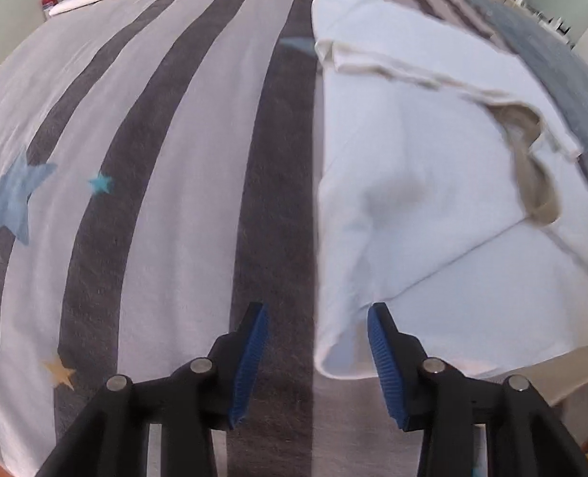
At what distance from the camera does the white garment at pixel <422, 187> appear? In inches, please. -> 6.4in
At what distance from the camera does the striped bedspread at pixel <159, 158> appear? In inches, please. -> 6.6in
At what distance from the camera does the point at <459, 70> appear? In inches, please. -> 9.2in
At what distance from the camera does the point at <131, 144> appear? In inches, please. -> 6.7in
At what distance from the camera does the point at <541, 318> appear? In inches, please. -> 5.6in
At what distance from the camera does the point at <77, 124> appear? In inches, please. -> 6.9in
